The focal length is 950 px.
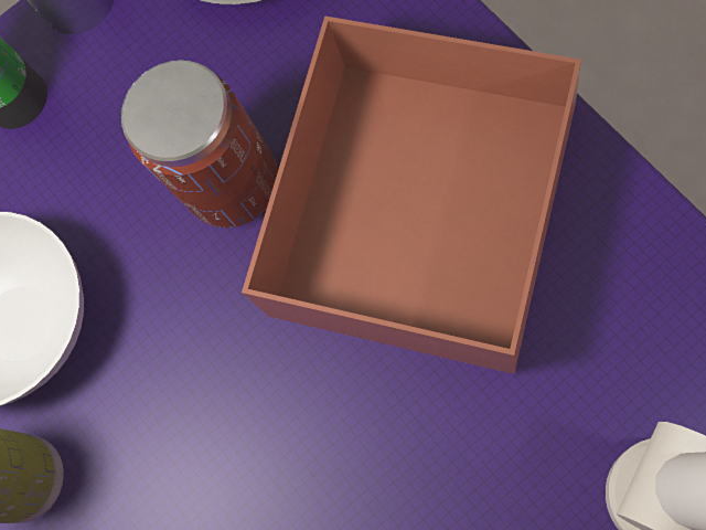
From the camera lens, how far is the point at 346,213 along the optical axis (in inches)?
31.22

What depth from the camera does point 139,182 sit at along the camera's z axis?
32.89 inches

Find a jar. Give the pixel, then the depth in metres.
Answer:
(200, 142), 0.669 metres

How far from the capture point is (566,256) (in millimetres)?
756

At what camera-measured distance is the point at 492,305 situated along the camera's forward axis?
75.2cm

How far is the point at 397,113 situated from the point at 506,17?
875 mm

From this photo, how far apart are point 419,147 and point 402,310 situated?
141mm

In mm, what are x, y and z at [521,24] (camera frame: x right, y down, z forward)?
(283, -404, 1597)

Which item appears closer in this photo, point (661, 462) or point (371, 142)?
point (661, 462)

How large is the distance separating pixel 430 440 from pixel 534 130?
267mm

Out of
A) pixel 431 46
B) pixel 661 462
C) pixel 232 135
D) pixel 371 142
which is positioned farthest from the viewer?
pixel 371 142

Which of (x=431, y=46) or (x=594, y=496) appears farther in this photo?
(x=431, y=46)

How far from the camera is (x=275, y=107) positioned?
83.4cm

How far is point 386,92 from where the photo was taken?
81.7 cm

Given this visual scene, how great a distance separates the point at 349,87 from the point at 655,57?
0.893 meters

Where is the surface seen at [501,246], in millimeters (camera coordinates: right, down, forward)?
(119, -15, 764)

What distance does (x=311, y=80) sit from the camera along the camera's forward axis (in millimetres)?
747

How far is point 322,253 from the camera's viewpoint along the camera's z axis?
0.787 m

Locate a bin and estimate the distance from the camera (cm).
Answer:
(416, 191), 78.8 cm
